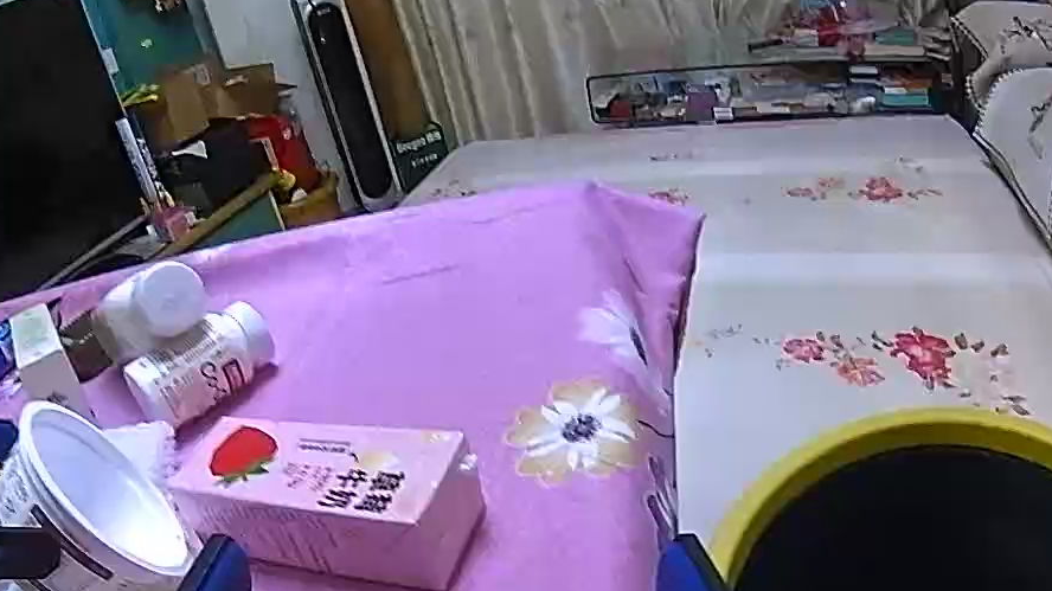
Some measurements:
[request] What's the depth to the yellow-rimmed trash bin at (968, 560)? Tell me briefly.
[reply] Maybe 31.2 cm.
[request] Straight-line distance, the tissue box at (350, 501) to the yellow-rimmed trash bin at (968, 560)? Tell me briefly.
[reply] My estimate is 32.5 cm.
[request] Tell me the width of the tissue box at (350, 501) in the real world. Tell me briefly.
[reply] 6.0 cm, roughly.
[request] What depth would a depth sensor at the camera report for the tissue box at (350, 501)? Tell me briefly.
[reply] Estimated at 26.0 cm.
